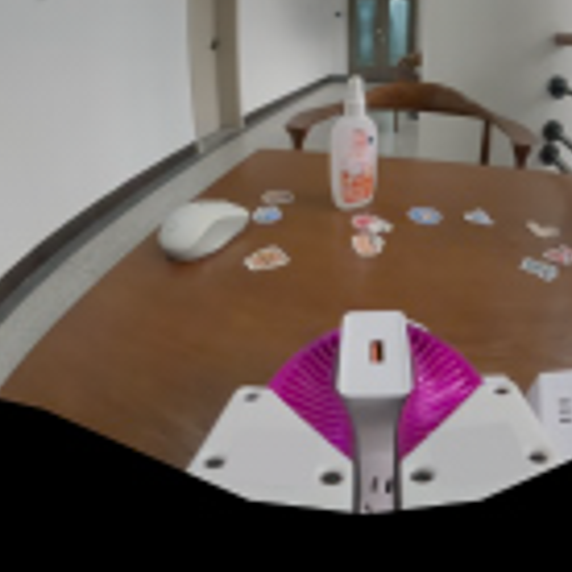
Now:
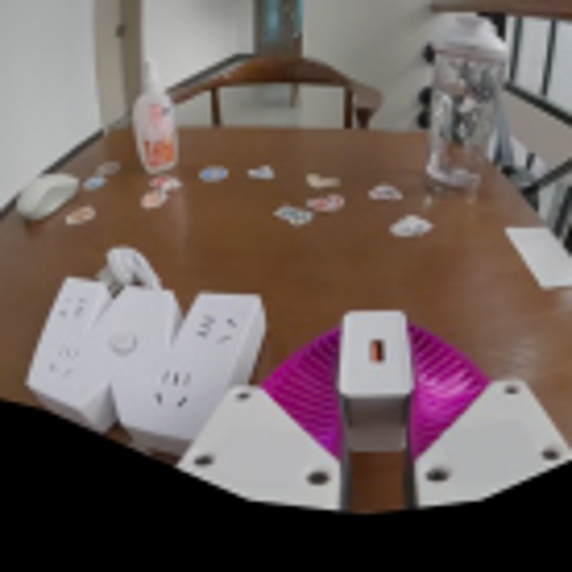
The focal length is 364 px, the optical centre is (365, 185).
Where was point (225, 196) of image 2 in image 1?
[449, 244]
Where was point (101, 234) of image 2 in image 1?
[311, 286]
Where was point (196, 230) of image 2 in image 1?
[444, 286]
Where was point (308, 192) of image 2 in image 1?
[536, 242]
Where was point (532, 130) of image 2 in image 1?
out of view
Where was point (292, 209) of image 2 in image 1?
[532, 261]
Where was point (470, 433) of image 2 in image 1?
on the gripper
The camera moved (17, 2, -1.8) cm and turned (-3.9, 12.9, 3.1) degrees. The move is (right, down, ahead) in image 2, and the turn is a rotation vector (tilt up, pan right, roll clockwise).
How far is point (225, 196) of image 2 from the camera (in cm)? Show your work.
In image 1: (449, 244)
Lens distortion: too large to triangulate
Depth by eye ≈ 39.4 cm
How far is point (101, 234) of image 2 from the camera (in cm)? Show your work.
In image 1: (311, 286)
Lens distortion: too large to triangulate
Depth by eye ≈ 30.2 cm
